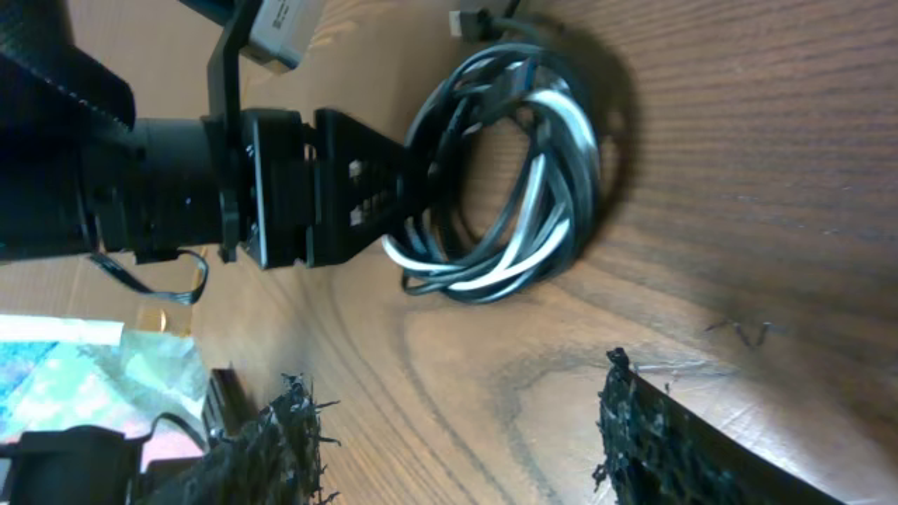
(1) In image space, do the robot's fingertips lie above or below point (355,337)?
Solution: below
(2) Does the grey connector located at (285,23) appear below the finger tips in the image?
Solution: no
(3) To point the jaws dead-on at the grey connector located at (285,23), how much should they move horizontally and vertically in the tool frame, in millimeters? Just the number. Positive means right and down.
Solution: (-68, -79)
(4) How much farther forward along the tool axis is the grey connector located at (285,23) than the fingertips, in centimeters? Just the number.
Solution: 14.0
